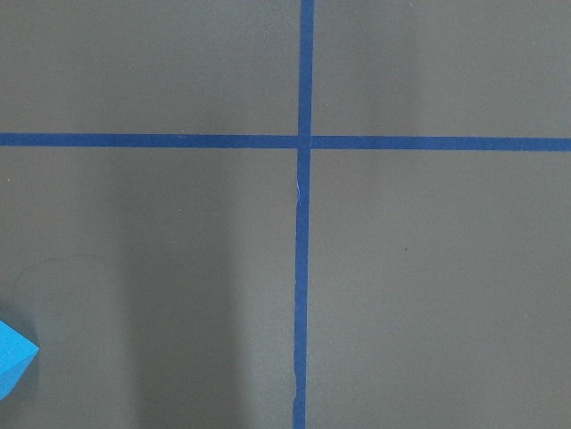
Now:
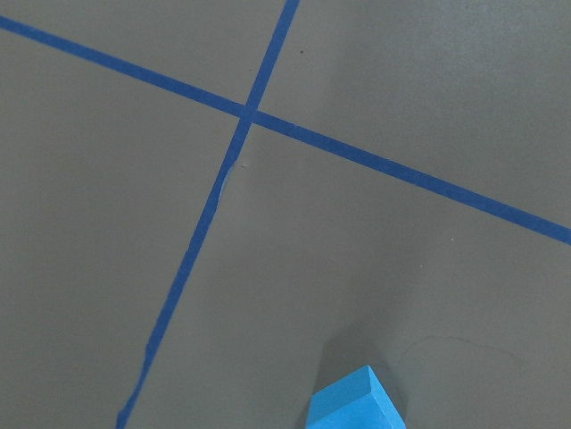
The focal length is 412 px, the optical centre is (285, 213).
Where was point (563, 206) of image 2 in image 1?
[84, 117]
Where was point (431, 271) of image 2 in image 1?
[7, 213]
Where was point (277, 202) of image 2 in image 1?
out of view
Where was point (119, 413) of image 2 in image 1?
out of view
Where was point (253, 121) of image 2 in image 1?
out of view
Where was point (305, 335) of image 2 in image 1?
out of view
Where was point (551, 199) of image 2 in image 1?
[73, 114]
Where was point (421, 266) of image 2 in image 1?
out of view
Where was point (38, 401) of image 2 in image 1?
out of view
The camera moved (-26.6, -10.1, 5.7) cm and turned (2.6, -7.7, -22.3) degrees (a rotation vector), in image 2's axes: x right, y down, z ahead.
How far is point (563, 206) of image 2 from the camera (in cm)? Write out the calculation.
Same point in image 1: (84, 117)
Lens distortion: small
Without the rotation = (84, 117) rotated by (-2.6, 7.7, 22.3) degrees = (193, 86)
Disparity in x = 193 - 563 = -370 px
Pixels from centre = 193 - 285 = -92 px
Depth = (focal length × move right - pixels from centre × move ahead) / disparity = (412 × (-26.6) - (-92) × 5.7) / (-370) = (-10959.2 - (-524.4)) / (-370) = -10434.8 / (-370) = 28.2 cm
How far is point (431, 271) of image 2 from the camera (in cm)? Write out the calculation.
Same point in image 1: (7, 213)
Lens distortion: small
Without the rotation = (7, 213) rotated by (-2.6, 7.7, 22.3) degrees = (96, 143)
Disparity in x = 96 - 431 = -335 px
Pixels from centre = 96 - 285 = -189 px
Depth = (focal length × move right - pixels from centre × move ahead) / disparity = (412 × (-26.6) - (-189) × 5.7) / (-335) = (-10959.2 - (-1077.3)) / (-335) = -9881.9 / (-335) = 29.5 cm
